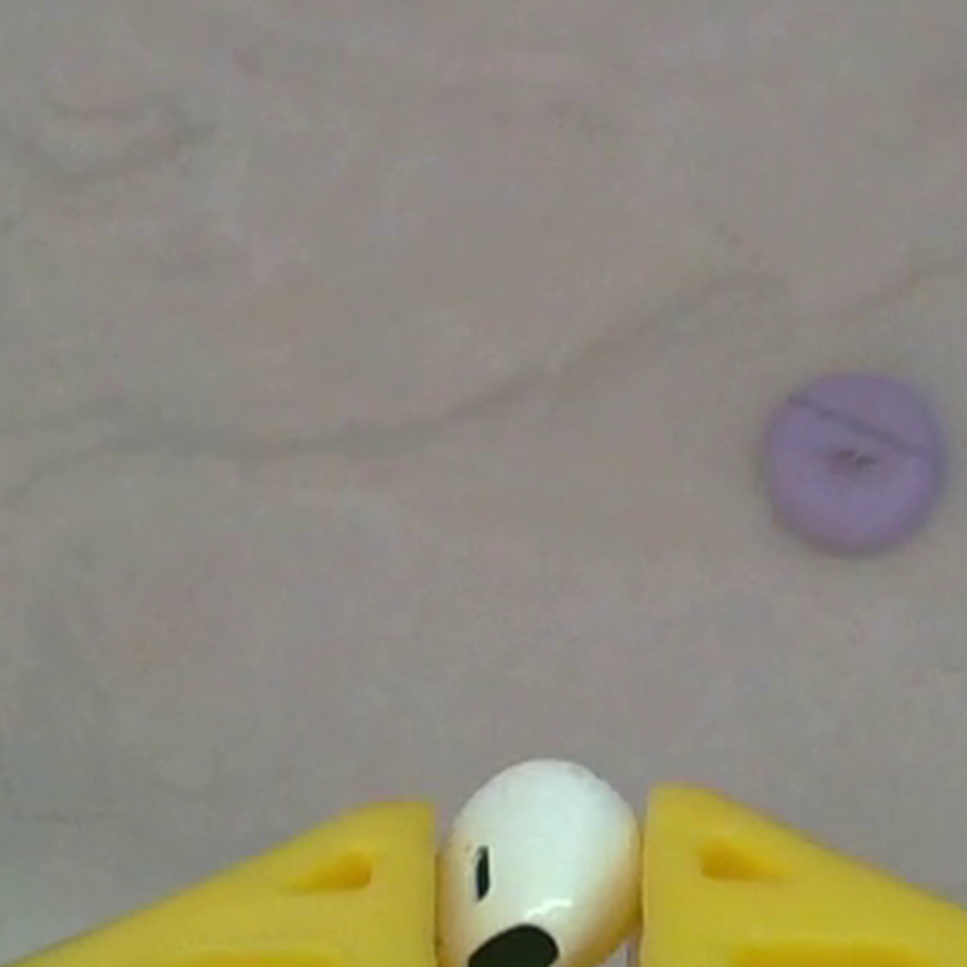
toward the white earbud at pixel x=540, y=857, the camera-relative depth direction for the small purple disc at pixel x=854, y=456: closer
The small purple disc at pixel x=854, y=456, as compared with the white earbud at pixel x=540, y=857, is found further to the right in the image.
